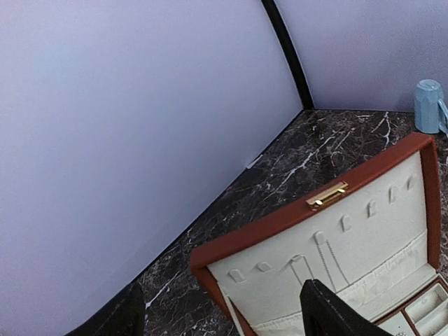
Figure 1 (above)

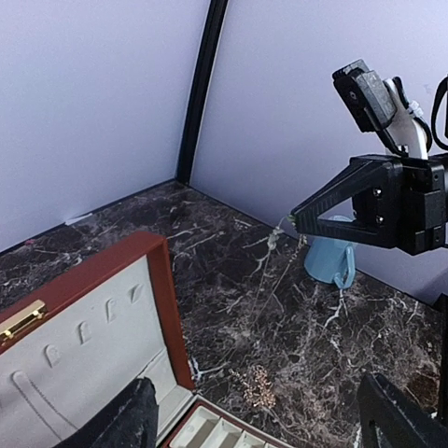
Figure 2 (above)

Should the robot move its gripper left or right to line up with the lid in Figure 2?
left

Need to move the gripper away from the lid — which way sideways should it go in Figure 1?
left

